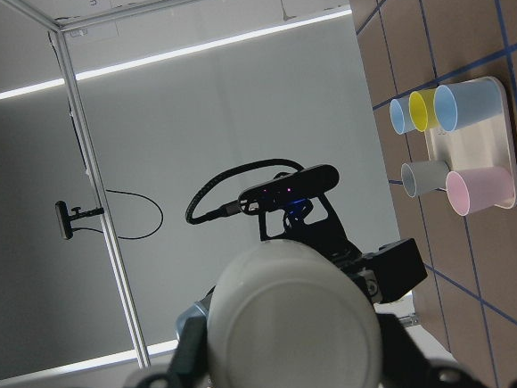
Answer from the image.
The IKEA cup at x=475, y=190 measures 6.5 cm across.
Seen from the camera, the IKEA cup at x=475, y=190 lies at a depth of 65.3 cm.
